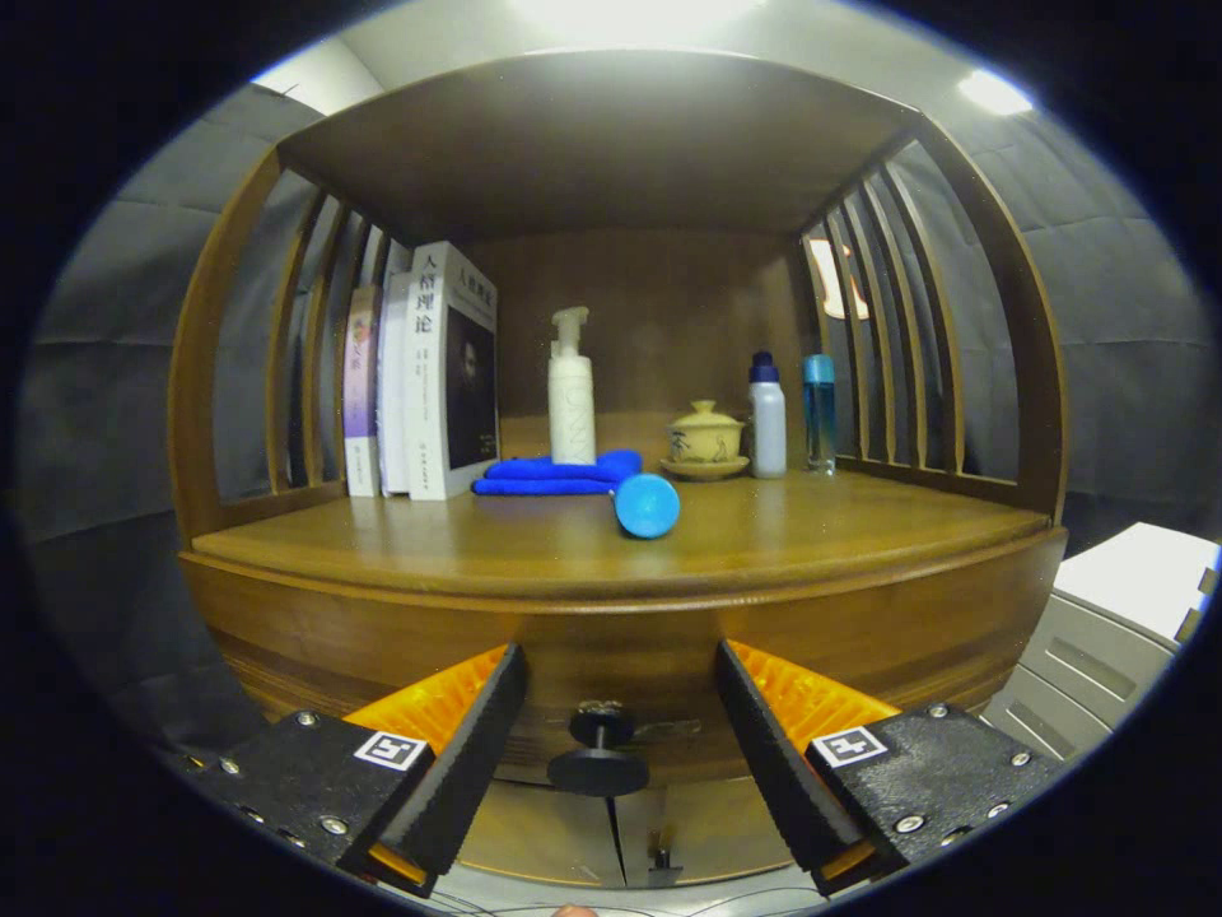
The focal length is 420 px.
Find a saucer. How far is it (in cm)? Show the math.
Position in the image: (693, 469)
Opposite edges: (665, 470), (744, 467)
Size in pixels = √((744 − 665)² + (470 − 467)²) = 79 px
True size ≈ 7.4 cm
Distance from the camera = focal length × true size / size in pixels = 420 × 7.4 / 79 = 39.3 cm
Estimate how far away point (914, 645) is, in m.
0.141
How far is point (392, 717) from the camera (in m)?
0.082
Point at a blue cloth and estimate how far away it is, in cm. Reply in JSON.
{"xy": [518, 475], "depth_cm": 35.1}
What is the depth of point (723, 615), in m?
0.140
